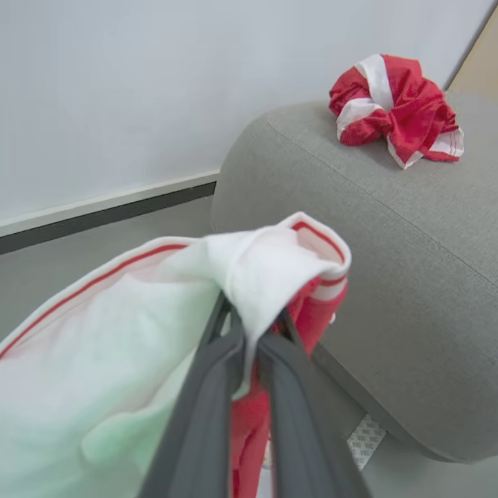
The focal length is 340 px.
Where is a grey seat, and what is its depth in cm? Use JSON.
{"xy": [467, 346], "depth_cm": 35.5}
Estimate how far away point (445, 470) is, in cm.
52.3
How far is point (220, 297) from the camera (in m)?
0.094
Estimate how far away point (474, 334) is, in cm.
34.9
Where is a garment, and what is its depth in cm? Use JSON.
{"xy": [387, 102], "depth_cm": 42.3}
